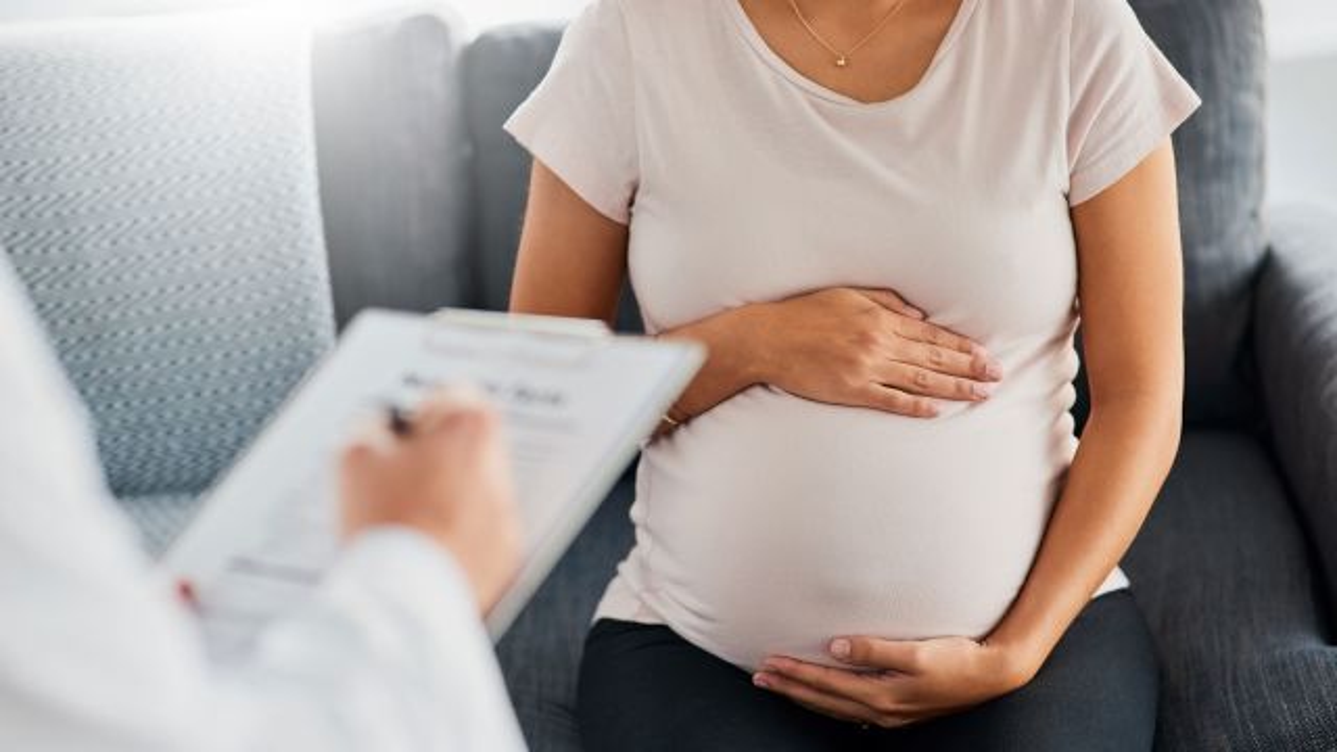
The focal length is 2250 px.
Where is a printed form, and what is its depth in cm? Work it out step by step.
Position in the image: (404, 362)
Endpoints: (161, 562), (692, 345)
Span in pixels = √((692 - 161)² + (562 - 345)²) = 574 px
Actual span ≈ 27.0 cm
Distance = focal length × actual span / span in pixels = 2250 × 27.0 / 574 = 105.8 cm
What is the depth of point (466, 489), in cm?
99.3
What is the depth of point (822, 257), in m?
1.364
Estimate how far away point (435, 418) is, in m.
1.003
